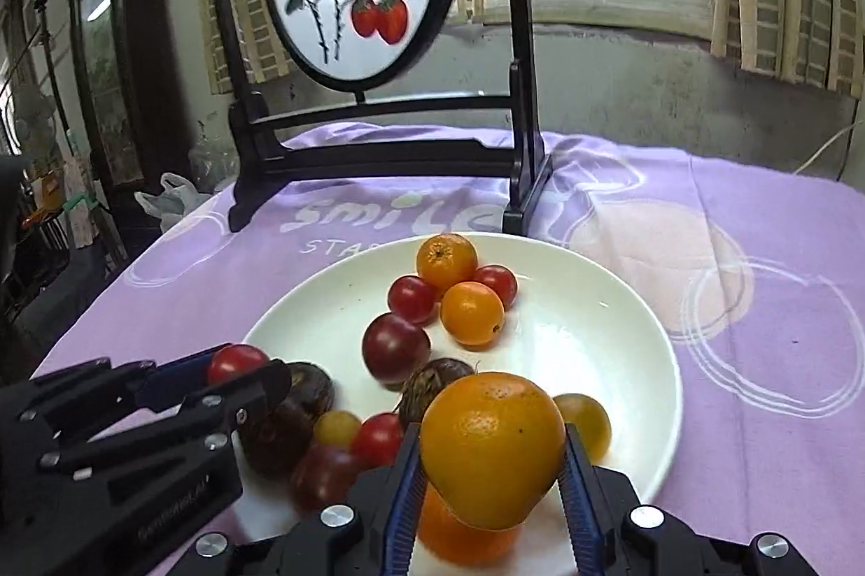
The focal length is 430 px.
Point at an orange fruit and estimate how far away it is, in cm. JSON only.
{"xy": [493, 432], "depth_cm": 9.8}
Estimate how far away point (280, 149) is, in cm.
48.4
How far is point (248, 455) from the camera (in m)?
0.189
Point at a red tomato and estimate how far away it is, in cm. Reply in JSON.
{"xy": [500, 281], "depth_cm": 27.6}
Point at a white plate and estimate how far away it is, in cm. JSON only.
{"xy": [579, 331], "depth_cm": 26.5}
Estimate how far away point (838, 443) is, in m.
0.184
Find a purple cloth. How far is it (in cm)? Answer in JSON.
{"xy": [842, 419], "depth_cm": 19.3}
